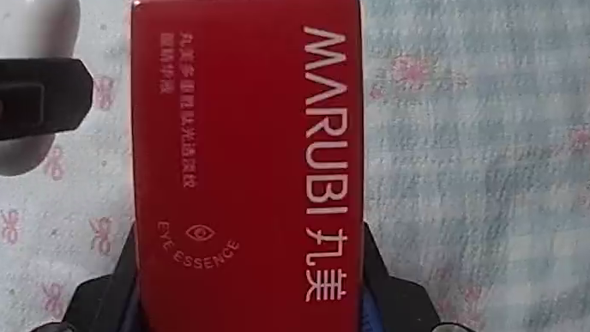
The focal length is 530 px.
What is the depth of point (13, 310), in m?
0.221
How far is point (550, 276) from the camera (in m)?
0.178
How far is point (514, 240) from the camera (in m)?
0.185
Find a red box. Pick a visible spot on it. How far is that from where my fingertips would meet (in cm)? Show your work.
Where the fingertips would meet: at (251, 249), depth ≈ 12.9 cm
Red box: at (247, 103), depth ≈ 9.2 cm
Ahead = object depth - fingertip depth = 9.2 - 12.9 = -3.7 cm
Right of the fingertips ≈ -0.1 cm
Down from the fingertips ≈ -3.7 cm
Total distance = sqrt(ahead^2 + right^2 + down^2) = sqrt((-3.7)^2 + (-0.1)^2 + (-3.7)^2) = 5.2 cm
